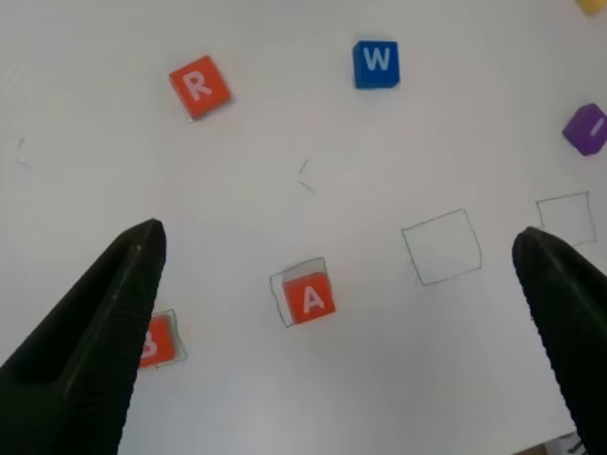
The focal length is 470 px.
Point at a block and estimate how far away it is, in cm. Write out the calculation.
Location: (377, 74)
Opposite edges: (353, 64), (398, 64)
Size in pixels = 398 − 353 = 45 px
Actual size ≈ 3.3 cm
Distance = focal length × actual size / size in pixels = 470 × 3.3 / 45 = 34.5 cm
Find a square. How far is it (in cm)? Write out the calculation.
Location: (441, 239)
Opposite edges: (433, 220), (454, 277)
Size in pixels = √((454 − 433)² + (277 − 220)²) = 61 px
Actual size ≈ 4.8 cm
Distance = focal length × actual size / size in pixels = 470 × 4.8 / 61 = 37.0 cm
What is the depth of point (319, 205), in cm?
34.0
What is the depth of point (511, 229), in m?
0.378
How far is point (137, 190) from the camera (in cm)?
31.1
